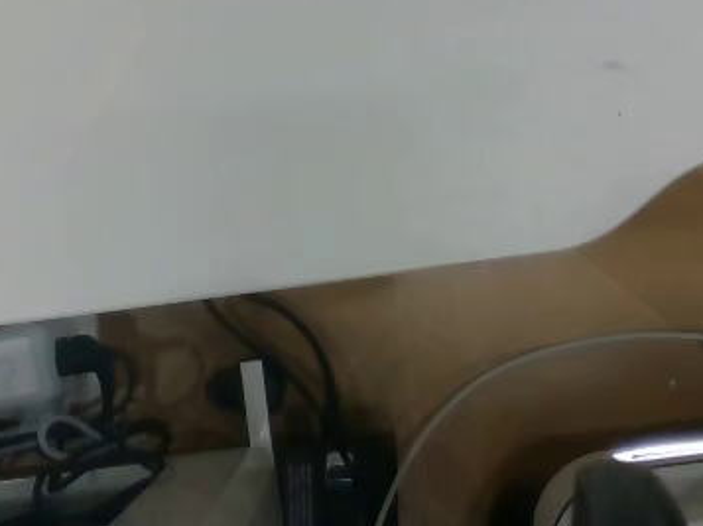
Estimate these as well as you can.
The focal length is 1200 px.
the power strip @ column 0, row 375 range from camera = 1.13 m
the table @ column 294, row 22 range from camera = 0.42 m
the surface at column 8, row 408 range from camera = 1.13 m
